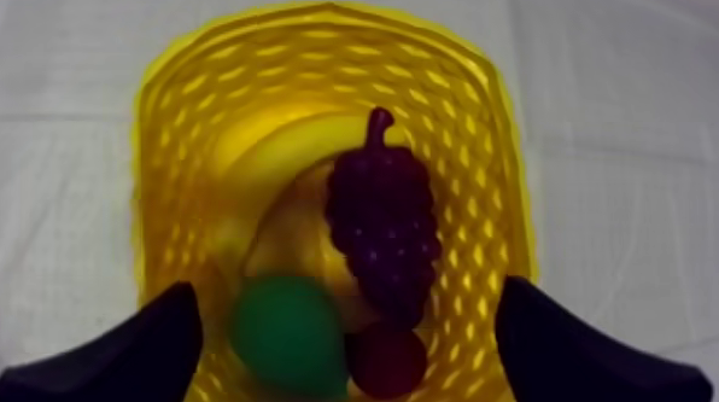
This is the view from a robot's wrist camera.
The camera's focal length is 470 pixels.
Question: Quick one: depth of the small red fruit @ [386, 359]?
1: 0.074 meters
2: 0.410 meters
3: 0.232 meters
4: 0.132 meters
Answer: 3

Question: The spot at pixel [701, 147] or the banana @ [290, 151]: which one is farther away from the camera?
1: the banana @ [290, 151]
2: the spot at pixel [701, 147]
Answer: 2

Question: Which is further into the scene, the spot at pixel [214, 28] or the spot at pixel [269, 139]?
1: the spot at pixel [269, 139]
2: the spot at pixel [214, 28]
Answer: 1

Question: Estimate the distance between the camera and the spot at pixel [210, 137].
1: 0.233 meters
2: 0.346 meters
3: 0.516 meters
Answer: 1

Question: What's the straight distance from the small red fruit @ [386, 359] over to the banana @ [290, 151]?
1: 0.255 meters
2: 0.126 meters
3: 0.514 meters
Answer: 2

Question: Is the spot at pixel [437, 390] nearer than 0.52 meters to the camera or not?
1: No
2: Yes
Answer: 2

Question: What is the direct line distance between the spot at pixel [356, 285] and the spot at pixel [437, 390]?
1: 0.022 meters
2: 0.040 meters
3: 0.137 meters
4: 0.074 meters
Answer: 4

